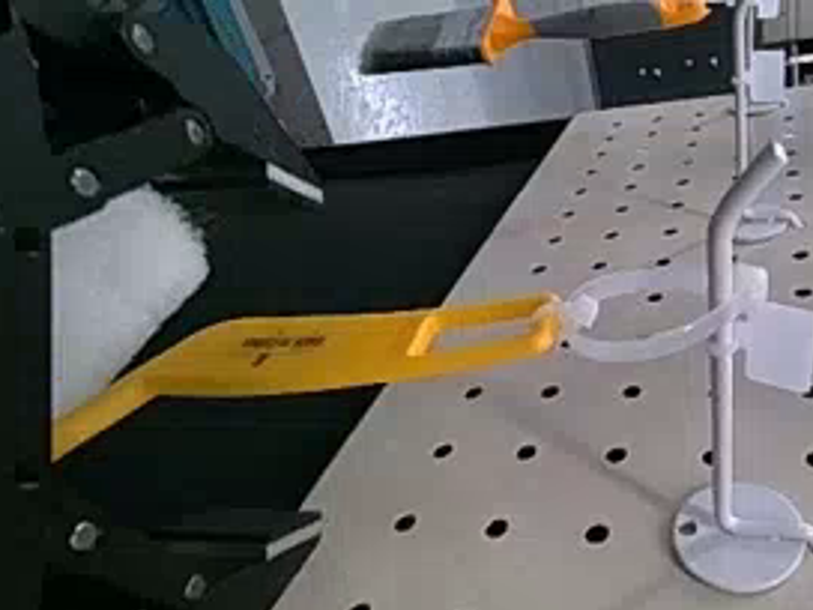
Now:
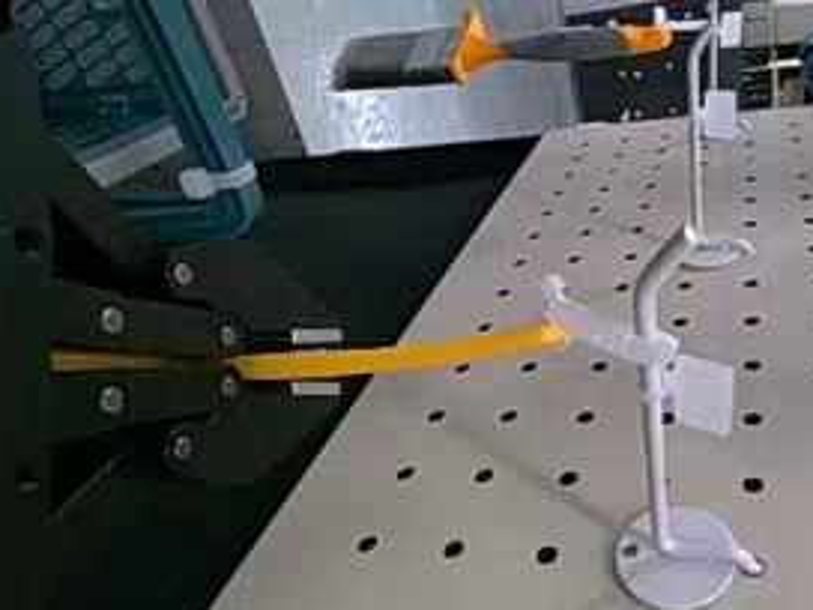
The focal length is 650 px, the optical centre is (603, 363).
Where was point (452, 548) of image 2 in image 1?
[495, 528]
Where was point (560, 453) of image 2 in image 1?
[607, 428]
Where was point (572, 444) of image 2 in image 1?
[619, 419]
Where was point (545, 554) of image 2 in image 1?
[595, 533]
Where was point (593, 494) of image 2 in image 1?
[643, 472]
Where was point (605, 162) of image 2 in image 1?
[638, 141]
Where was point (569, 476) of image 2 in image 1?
[617, 453]
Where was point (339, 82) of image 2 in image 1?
[366, 65]
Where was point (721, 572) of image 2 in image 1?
[790, 551]
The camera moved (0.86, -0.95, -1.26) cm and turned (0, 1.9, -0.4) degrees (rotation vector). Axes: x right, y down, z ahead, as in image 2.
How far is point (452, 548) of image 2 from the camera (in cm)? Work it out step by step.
In image 1: (495, 528)
Lens distortion: small
With the camera's turn undone = (495, 528) rotated by (0, -1.9, 0.4) degrees = (472, 528)
Parallax in x = 472 − 452 = 20 px
Pixels from centre = 472 − 603 = -131 px
Depth = (focal length × move right − pixels from centre × move ahead) ÷ parallax = (650 × 0.86 − (-131) × (-1.26)) ÷ 20 = (559 − 165.06) ÷ 20 = 393.94 ÷ 20 = 19.7 cm
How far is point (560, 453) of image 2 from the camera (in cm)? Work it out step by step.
In image 1: (607, 428)
Lens distortion: small
With the camera's turn undone = (607, 428) rotated by (0, -1.9, 0.4) degrees = (585, 428)
Parallax in x = 585 − 560 = 25 px
Pixels from centre = 585 − 603 = -18 px
Depth = (focal length × move right − pixels from centre × move ahead) ÷ parallax = (650 × 0.86 − (-18) × (-1.26)) ÷ 25 = (559 − 22.68) ÷ 25 = 536.32 ÷ 25 = 21.5 cm
